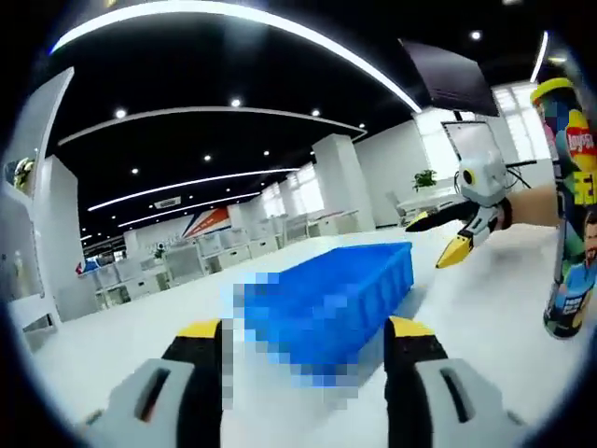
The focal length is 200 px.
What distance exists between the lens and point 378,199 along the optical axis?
489.3 centimetres

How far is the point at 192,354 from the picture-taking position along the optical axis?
0.061m

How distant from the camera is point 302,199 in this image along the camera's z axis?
19.494 feet

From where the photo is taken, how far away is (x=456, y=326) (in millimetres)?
150

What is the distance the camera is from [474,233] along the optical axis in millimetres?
196

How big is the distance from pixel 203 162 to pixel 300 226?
296.9 centimetres

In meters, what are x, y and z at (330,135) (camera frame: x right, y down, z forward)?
(0.603, -2.201, 4.379)

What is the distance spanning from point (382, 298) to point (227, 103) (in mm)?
3189

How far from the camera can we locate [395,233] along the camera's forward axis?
2.312 feet

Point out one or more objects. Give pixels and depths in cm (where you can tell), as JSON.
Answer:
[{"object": "upright chip container", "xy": [569, 205]}, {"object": "potted plant", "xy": [424, 177], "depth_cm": 239.2}, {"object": "dark screen", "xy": [448, 79]}]

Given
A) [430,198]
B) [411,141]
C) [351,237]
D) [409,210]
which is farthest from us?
[411,141]

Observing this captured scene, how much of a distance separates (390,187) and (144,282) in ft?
17.118

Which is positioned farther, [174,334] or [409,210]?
[409,210]

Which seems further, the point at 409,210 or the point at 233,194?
the point at 233,194

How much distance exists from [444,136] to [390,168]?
168.9 centimetres

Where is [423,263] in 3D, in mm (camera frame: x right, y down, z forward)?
(245, 76, 354)

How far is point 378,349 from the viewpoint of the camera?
17.3 centimetres

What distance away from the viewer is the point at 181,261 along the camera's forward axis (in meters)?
1.817
